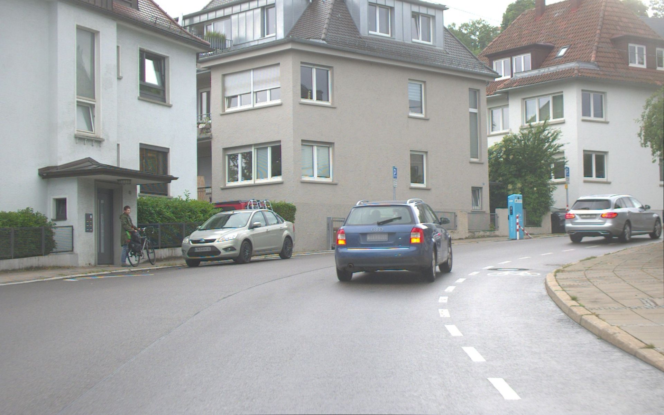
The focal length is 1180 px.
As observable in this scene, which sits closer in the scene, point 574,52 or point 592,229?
point 592,229

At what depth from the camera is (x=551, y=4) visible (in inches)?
2657

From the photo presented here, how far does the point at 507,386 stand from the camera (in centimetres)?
956

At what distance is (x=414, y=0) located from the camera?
50486mm

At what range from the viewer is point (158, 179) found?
3434cm

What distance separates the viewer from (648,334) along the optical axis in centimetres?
1199

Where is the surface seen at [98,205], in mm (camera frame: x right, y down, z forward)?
(-6375, 72, 32692)

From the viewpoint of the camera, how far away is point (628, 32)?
204 feet

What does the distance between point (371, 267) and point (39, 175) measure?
1499 cm

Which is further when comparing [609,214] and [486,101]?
[486,101]

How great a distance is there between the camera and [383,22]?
169 feet

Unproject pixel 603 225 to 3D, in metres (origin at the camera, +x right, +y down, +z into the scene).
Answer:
(8.05, 0.65, 34.82)

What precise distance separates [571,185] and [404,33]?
13.6m

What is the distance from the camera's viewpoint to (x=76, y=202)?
3559cm

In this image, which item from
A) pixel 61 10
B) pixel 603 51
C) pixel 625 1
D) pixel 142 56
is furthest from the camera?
pixel 625 1

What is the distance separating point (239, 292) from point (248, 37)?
3372 centimetres

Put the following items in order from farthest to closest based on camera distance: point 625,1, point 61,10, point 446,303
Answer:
point 625,1 → point 61,10 → point 446,303

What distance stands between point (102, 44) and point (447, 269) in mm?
16142

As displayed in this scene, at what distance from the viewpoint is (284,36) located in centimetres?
4922

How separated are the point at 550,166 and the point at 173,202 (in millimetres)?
23434

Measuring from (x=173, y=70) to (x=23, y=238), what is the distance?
10845 millimetres

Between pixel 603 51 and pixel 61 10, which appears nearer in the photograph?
pixel 61 10

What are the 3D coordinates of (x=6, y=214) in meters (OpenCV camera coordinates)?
(-8.13, 0.27, 29.79)
